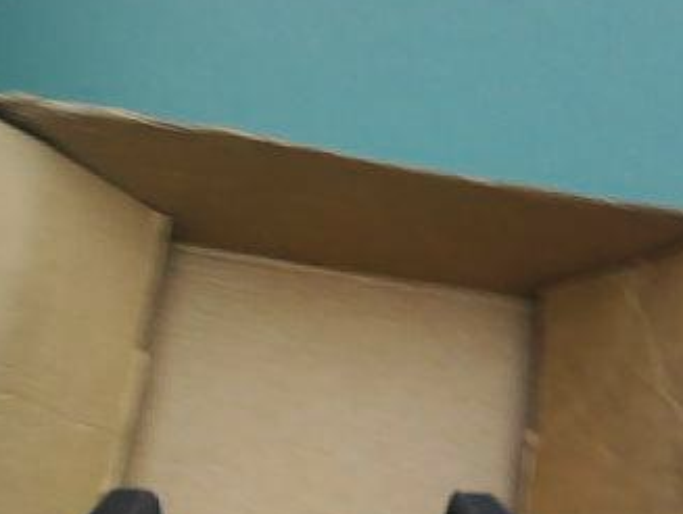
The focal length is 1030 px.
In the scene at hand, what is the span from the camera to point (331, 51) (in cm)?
41.9

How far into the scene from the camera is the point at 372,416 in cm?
36.3

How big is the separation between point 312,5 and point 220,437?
18.2 cm

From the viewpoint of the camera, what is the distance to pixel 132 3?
0.42 m

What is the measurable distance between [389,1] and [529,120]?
0.08 metres

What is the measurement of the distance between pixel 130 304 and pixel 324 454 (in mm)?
86

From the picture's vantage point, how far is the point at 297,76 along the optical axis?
41.4cm

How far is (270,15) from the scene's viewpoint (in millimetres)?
424

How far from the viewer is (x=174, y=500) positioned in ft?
1.14

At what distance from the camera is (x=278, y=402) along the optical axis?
0.36 metres

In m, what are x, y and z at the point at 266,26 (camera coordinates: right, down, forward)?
(-0.031, -0.094, 0.422)

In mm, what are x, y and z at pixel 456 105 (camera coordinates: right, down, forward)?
(45, -60, 412)

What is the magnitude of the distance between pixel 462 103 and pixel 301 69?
6.5 centimetres

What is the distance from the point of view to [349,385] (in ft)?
1.21

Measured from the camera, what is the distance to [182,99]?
16.10 inches

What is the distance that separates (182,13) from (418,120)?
0.349 ft

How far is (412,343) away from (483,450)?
4.5cm

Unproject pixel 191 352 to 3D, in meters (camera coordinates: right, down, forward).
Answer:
(-0.054, 0.034, 0.369)
